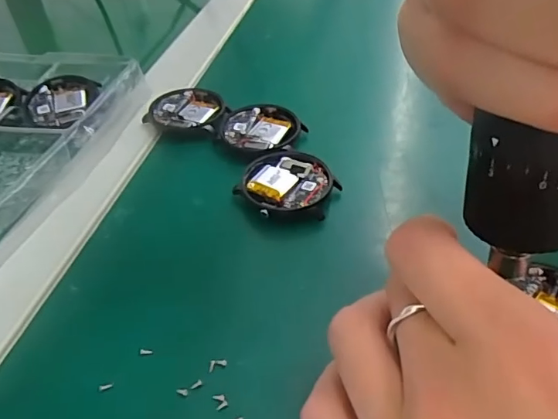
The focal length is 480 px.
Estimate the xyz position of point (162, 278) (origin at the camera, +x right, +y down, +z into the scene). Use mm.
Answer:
(-51, 30, 209)

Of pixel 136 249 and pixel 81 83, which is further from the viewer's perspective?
pixel 81 83

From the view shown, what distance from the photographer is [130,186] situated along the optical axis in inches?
10.05

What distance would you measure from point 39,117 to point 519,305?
10.97 inches

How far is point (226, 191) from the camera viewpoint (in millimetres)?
249

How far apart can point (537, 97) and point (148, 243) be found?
0.571 ft

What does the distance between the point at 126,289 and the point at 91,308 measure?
0.015m

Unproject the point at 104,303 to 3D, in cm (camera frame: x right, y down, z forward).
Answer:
(-7.3, 3.9, 19.9)

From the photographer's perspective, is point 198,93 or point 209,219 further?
point 198,93

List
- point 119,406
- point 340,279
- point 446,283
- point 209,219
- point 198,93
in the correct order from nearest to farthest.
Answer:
point 446,283 → point 119,406 → point 340,279 → point 209,219 → point 198,93

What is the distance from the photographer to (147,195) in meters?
0.250

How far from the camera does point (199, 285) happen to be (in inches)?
8.15

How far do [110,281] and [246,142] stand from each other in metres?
0.104

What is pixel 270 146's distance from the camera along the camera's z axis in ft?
0.853

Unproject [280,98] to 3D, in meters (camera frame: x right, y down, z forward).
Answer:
(0.002, -0.204, 0.880)

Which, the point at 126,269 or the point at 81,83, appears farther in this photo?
the point at 81,83

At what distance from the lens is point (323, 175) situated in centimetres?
24.0

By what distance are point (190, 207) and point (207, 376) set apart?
3.78 inches

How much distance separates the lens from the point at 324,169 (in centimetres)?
24.2

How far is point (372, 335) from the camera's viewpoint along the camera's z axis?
0.132m

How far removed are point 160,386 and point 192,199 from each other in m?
0.104

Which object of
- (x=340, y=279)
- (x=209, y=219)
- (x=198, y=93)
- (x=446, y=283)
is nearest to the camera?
(x=446, y=283)

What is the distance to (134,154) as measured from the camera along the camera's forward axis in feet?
0.895
